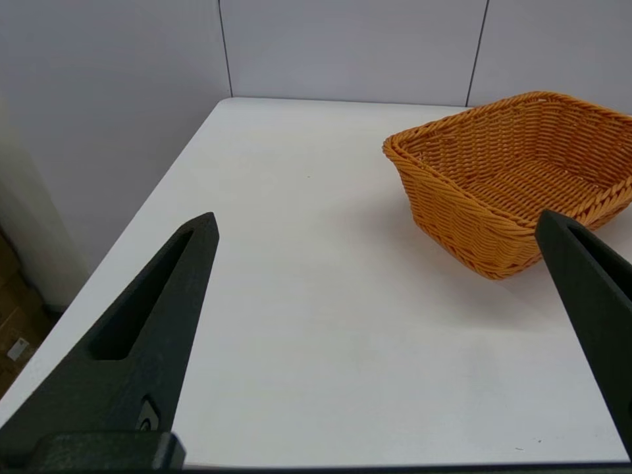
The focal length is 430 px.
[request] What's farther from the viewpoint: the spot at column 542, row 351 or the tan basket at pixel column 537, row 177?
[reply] The tan basket at pixel column 537, row 177, I'd say.
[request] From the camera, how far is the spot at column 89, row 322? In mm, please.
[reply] It's about 352 millimetres away.
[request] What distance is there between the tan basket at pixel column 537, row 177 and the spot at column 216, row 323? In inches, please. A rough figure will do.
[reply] I get 16 inches.
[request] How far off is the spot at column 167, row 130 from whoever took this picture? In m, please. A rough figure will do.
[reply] It's roughly 0.79 metres from the lens.
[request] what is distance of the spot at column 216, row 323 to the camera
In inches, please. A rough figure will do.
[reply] Looks like 14 inches.
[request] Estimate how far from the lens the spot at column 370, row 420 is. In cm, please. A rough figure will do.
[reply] Approximately 28 centimetres.
